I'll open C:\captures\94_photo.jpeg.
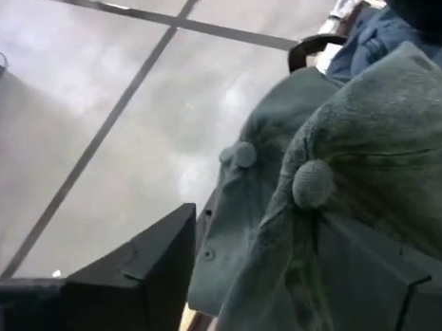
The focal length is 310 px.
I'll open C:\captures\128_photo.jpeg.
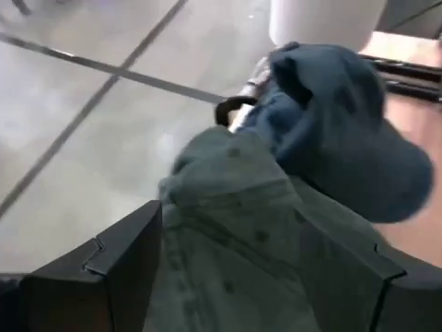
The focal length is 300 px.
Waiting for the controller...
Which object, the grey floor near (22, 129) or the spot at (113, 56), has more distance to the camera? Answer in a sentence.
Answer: Out of the grey floor near (22, 129) and the spot at (113, 56), the one further from the camera is the spot at (113, 56).
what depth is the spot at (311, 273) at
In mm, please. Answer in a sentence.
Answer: The spot at (311, 273) lies at roughly 91 millimeters from the camera.
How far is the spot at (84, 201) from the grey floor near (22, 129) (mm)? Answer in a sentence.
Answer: The grey floor near (22, 129) lies at a distance from the spot at (84, 201) of about 832 millimeters.
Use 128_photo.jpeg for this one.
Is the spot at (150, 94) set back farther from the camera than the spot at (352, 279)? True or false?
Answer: true
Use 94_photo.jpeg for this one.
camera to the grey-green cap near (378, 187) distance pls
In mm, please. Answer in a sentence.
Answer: Measured from the camera, the grey-green cap near (378, 187) is 109 millimeters away.
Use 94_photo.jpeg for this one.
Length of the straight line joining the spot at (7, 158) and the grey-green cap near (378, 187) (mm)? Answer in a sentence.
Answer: Between the spot at (7, 158) and the grey-green cap near (378, 187), the distance is 2357 millimeters.
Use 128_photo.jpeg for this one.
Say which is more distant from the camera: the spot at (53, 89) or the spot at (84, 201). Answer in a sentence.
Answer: Of the spot at (53, 89) and the spot at (84, 201), the one sitting further away is the spot at (53, 89).
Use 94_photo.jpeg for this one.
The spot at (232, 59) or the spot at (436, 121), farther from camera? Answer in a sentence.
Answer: Of the spot at (232, 59) and the spot at (436, 121), the more remote from the camera is the spot at (232, 59).
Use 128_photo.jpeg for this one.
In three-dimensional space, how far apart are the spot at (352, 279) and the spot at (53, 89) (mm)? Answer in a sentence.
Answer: In the real scene, the spot at (352, 279) and the spot at (53, 89) are separated by 2488 millimeters, point to point.
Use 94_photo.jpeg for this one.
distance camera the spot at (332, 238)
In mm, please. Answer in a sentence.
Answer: In camera coordinates, the spot at (332, 238) has a depth of 88 millimeters.
